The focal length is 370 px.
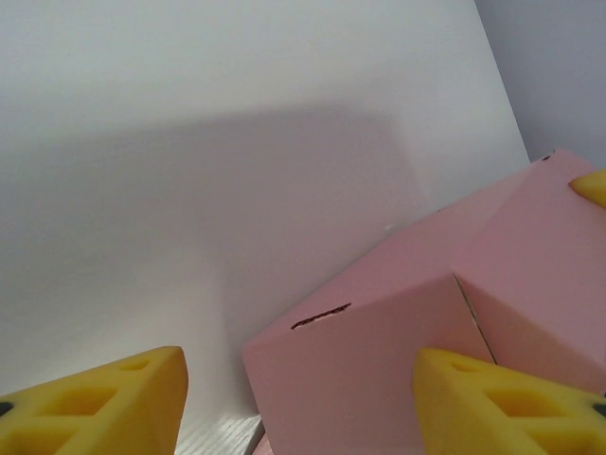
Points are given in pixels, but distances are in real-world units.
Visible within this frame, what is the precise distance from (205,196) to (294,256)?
6.2 centimetres

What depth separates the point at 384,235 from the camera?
288mm

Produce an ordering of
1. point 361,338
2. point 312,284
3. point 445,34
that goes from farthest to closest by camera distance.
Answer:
point 445,34 → point 312,284 → point 361,338

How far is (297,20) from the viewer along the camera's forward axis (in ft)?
0.895

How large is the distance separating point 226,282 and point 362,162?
15.9cm

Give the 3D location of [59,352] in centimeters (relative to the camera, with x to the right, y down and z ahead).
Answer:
(-8.3, 4.3, 12.6)

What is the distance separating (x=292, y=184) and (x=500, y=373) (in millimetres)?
169

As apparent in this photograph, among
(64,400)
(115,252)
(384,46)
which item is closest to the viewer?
(64,400)

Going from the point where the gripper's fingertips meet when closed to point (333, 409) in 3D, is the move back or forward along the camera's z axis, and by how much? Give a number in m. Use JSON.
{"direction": "forward", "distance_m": 0.034}

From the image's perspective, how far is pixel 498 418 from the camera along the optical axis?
2.38 inches

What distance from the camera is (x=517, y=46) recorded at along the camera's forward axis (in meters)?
0.596

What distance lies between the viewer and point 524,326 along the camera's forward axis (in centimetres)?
8.5

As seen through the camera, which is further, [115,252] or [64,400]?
[115,252]

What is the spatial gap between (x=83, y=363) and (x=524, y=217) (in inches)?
6.56

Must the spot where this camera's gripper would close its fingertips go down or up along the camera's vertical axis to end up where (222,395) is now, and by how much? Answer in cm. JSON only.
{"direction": "down", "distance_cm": 4.0}

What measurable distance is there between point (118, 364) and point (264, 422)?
0.308ft

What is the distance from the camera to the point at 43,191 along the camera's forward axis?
134mm

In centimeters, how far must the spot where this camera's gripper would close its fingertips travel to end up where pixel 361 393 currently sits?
3.5

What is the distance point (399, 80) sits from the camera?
1.222 ft

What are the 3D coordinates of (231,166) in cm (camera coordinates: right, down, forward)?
(-3.7, -3.3, 19.8)

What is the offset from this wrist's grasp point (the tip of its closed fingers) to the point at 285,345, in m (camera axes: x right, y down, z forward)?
(-0.007, 0.010, 0.046)

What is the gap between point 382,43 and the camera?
364mm

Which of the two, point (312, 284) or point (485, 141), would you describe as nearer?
point (312, 284)

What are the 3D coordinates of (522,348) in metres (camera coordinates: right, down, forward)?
(0.051, 0.028, 0.085)

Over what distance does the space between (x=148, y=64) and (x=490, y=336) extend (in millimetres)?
181

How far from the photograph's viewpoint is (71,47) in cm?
15.3

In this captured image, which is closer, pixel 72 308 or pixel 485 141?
pixel 72 308
